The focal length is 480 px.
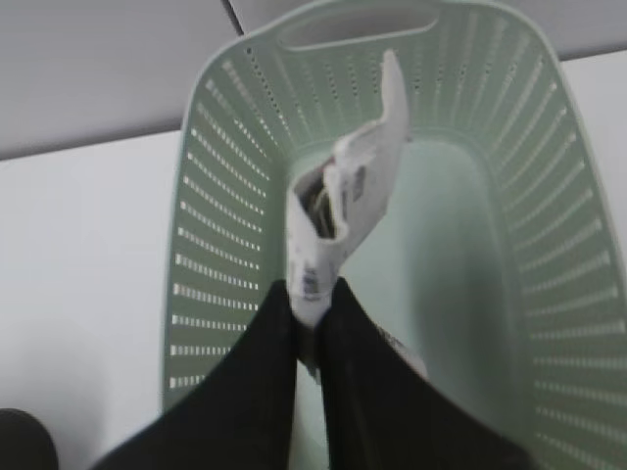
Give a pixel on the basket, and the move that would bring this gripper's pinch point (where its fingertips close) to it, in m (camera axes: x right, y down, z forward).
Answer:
(219,196), offset (-0.044, -0.035, 0.105)

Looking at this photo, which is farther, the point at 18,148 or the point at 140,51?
the point at 18,148

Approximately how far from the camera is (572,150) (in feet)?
0.626

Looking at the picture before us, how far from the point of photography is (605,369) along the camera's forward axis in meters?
0.169

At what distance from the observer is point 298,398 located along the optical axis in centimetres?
23.8

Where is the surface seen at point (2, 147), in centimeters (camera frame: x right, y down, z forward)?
(-20.5, -4.5, 31.7)

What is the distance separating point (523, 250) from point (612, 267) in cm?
6.0

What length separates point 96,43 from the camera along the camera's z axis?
23.2cm

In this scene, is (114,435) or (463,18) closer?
(463,18)

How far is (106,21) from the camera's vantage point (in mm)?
219

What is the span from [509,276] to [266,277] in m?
0.122

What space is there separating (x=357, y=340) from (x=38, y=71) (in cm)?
24.0

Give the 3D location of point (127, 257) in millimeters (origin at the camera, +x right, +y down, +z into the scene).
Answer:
(-106, 23, 272)

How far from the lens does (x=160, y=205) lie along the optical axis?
0.913 ft

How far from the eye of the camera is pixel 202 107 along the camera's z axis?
0.693 feet

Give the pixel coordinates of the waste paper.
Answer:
[347,210]

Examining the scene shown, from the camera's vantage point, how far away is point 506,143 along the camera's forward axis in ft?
0.780

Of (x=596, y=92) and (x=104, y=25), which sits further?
(x=596, y=92)

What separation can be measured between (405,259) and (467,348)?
0.052 meters
